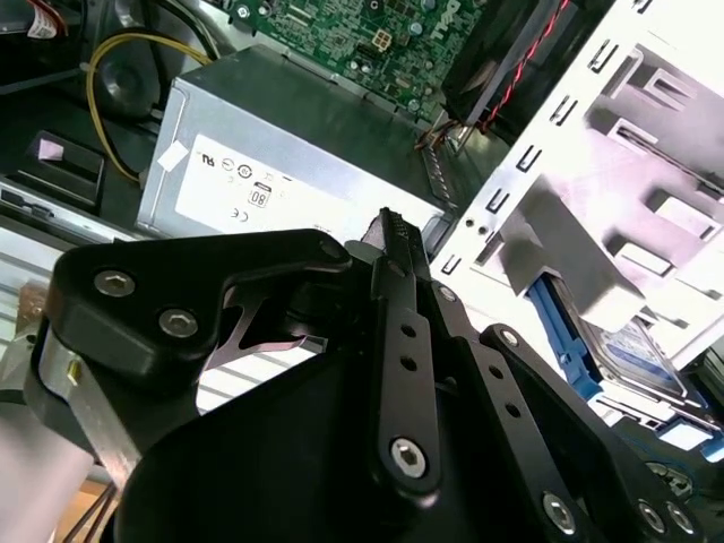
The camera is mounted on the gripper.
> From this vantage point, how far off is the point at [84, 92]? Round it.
In camera coordinates, the point at [84, 92] has a depth of 32 cm.
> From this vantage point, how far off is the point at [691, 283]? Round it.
In camera coordinates, the point at [691, 283] has a depth of 41 cm.
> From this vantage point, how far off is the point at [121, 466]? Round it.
In camera coordinates, the point at [121, 466] has a depth of 7 cm.
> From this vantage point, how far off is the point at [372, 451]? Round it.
In camera coordinates, the point at [372, 451] has a depth of 6 cm.
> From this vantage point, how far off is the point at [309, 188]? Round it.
In camera coordinates, the point at [309, 188] has a depth of 21 cm.
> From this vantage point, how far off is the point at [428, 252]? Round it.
In camera coordinates, the point at [428, 252] has a depth of 22 cm.
